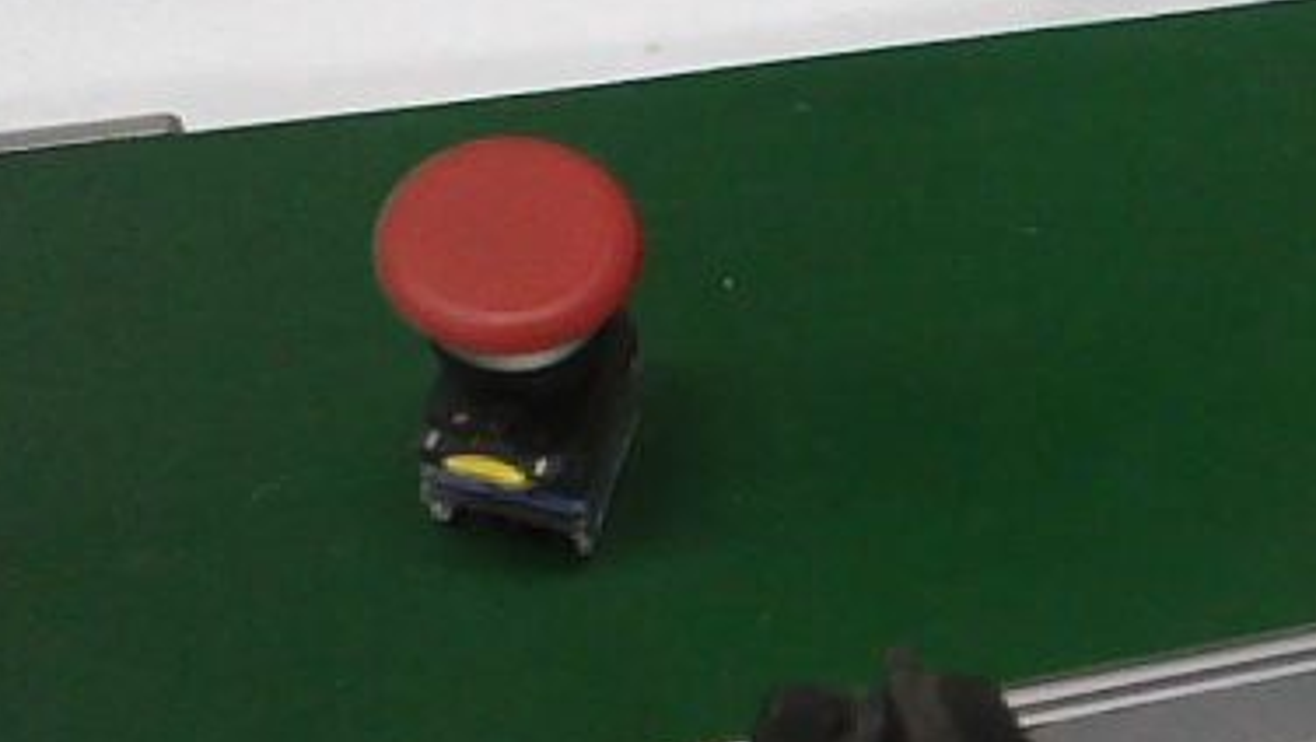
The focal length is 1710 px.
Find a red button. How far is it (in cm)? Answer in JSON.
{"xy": [505, 236], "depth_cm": 24.8}
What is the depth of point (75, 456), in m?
0.31
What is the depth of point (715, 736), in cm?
29.4
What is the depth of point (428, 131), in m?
0.35
